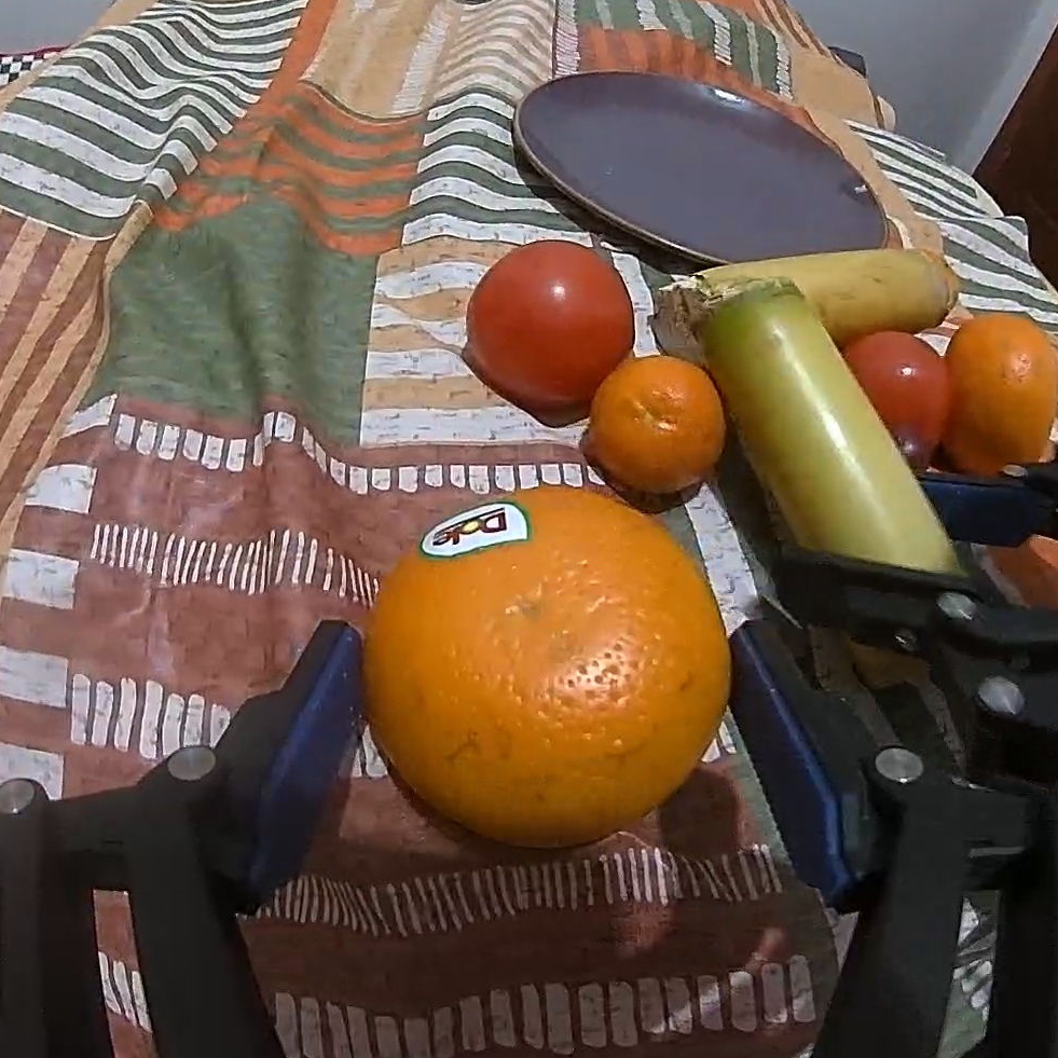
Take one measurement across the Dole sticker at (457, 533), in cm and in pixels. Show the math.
Actual size ≈ 1.9 cm
Endpoints: (420, 543), (526, 517)
Apparent size = √((526 - 420)² + (543 - 517)²) = 109 px
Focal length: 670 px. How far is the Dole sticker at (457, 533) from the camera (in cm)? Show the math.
Depth = focal length · actual size / apparent size = 670 · 1.9 / 109 = 11.7 cm
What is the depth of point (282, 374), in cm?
16.1
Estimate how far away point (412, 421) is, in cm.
18.2
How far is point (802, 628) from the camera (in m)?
0.159
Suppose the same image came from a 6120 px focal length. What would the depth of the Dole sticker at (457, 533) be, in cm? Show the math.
Depth = focal length · actual size / apparent size = 6120 · 1.9 / 109 = 106.7 cm
